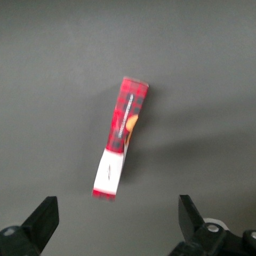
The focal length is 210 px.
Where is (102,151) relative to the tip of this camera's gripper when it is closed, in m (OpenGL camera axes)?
(-0.045, 0.005, -0.279)

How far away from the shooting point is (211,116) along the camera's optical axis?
0.417m

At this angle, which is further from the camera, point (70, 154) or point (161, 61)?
point (70, 154)

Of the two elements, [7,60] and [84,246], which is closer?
[7,60]

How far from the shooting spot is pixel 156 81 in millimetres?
406

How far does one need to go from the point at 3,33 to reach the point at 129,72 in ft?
0.821

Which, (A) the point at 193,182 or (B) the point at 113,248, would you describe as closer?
(A) the point at 193,182

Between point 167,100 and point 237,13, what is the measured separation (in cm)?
19.8

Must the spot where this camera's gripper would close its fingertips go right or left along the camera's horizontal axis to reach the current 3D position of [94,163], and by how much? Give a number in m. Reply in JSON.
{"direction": "left", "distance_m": 0.064}

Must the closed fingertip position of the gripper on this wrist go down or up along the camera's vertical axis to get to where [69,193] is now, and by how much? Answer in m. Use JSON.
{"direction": "down", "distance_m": 0.094}

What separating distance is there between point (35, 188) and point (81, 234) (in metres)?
0.156

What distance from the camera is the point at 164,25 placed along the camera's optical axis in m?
0.383

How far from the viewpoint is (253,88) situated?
0.401 meters

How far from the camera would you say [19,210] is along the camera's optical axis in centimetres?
48.4

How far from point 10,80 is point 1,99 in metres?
0.046

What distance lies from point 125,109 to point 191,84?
156 millimetres

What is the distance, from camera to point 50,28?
0.391 m

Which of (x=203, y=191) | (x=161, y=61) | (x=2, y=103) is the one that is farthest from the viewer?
(x=203, y=191)

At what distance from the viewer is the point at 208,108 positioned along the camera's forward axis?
1.355 feet

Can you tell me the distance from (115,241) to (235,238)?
459mm

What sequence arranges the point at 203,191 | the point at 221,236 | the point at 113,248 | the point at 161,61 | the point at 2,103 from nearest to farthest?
the point at 221,236, the point at 161,61, the point at 2,103, the point at 203,191, the point at 113,248

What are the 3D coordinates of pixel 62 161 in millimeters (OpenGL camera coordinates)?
(-143, -74, -452)

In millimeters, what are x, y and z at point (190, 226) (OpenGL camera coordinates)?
(35, -56, -114)

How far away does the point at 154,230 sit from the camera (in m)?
0.483

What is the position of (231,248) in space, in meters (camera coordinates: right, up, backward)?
(0.048, -0.056, -0.095)

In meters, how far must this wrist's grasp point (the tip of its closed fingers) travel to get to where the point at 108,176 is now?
0.208

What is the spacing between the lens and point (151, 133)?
0.430 m
